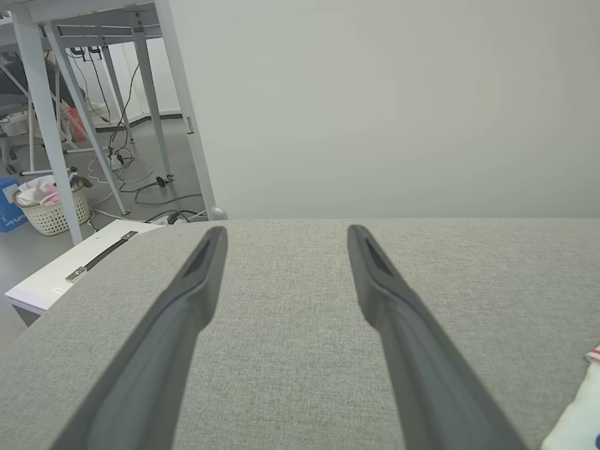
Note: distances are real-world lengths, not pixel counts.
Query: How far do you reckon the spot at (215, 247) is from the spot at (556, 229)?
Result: 16 inches
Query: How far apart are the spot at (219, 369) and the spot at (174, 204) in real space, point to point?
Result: 48 inches
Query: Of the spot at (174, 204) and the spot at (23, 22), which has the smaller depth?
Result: the spot at (23, 22)
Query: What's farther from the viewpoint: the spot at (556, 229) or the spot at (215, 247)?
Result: the spot at (556, 229)
